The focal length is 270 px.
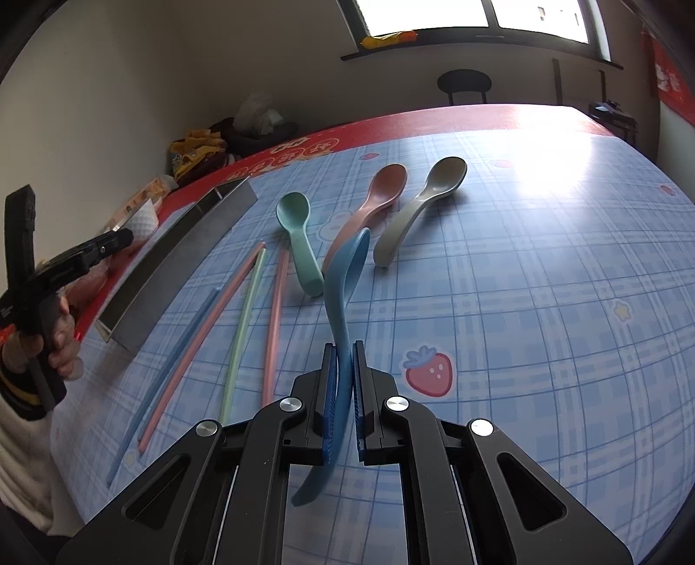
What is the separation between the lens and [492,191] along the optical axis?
21.0 cm

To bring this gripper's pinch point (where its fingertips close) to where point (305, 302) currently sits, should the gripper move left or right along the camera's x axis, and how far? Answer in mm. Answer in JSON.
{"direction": "left", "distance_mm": 28}

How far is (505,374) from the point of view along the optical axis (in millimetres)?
111

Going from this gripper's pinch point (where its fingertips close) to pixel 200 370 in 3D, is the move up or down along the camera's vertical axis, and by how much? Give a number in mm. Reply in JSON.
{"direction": "down", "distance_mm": 25}

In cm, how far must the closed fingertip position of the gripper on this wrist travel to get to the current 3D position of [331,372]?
3.1

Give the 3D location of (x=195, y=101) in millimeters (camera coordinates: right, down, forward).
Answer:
(-775, -985, 998)

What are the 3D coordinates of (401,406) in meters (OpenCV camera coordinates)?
(0.018, 0.036, 0.076)

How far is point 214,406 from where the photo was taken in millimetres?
152

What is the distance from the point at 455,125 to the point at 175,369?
1.636 ft

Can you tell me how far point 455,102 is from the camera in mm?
917

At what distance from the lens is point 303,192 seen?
32.2cm

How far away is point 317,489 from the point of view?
102 millimetres

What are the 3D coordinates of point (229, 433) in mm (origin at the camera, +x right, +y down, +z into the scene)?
(-36, 46, 71)

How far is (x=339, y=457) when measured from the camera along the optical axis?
111 mm

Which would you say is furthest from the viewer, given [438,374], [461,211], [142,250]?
[142,250]

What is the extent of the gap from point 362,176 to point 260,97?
102.1cm

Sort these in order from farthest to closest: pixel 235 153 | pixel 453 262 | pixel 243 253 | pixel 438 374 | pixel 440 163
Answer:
pixel 235 153, pixel 243 253, pixel 440 163, pixel 453 262, pixel 438 374

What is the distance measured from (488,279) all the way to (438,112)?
467 mm

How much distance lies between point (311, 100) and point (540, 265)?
4.313ft

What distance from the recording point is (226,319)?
207 millimetres

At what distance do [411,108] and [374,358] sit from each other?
50.17 inches

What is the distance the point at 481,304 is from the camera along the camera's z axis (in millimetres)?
142

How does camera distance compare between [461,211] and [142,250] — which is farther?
[142,250]

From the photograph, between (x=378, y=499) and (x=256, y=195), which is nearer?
(x=378, y=499)

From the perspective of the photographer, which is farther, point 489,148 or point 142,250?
point 142,250

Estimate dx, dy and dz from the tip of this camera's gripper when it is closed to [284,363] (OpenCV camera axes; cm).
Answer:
(-3.7, 1.0, 3.1)

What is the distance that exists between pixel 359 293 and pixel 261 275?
0.320 ft
